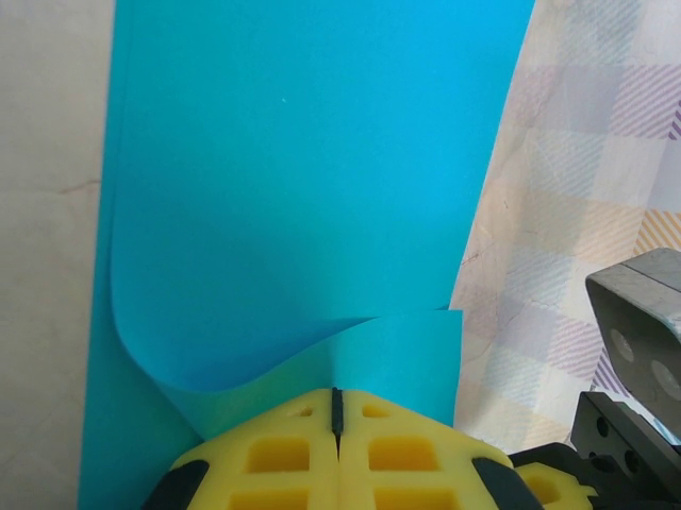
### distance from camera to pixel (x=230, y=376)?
approx. 70 millimeters

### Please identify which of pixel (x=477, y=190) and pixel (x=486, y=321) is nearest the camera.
pixel (x=477, y=190)

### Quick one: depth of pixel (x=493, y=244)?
approx. 147 millimeters

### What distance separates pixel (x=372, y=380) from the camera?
approx. 105 millimeters

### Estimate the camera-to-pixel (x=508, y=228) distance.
approx. 154 millimeters

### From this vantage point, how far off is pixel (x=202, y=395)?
approx. 67 millimeters

